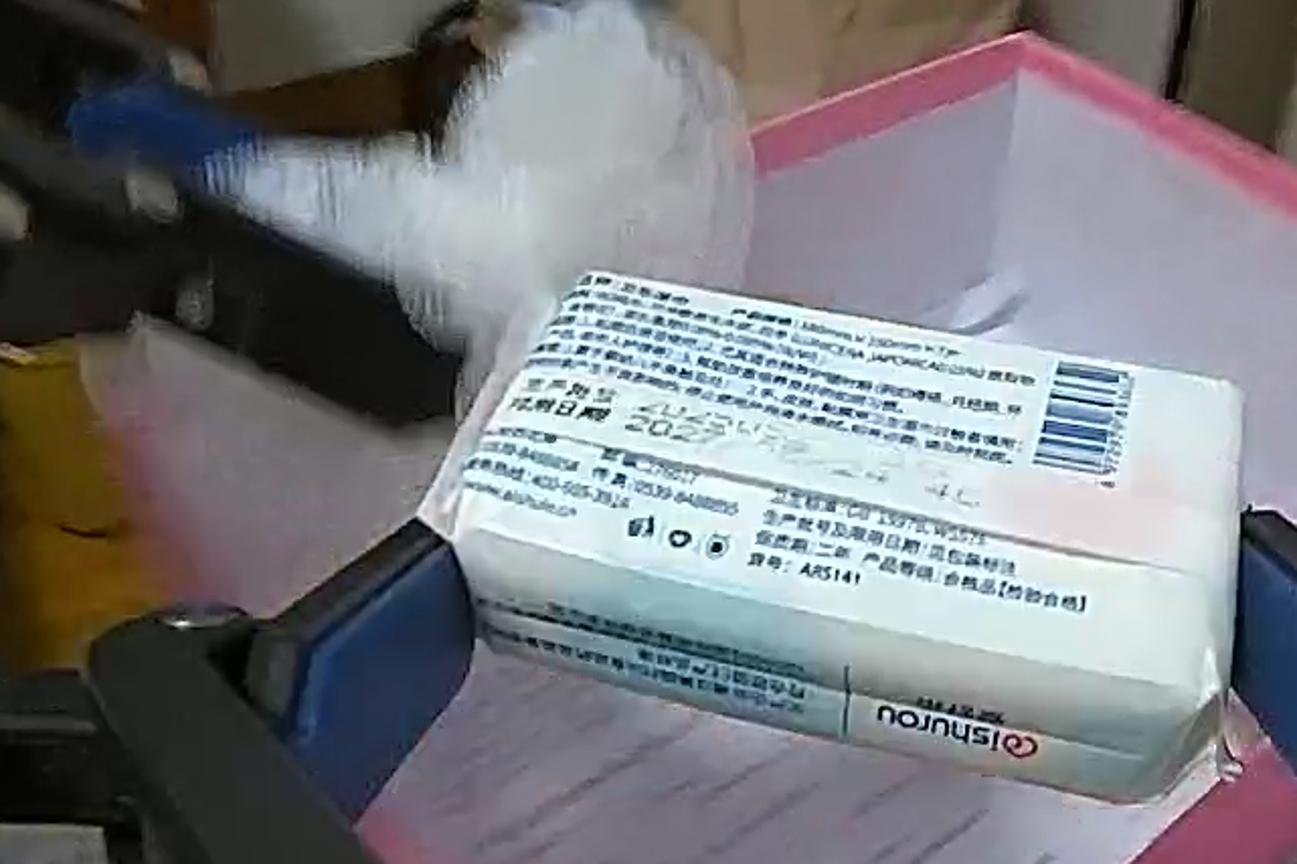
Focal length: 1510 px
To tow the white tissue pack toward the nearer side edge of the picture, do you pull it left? no
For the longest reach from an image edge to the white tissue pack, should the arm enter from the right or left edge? left
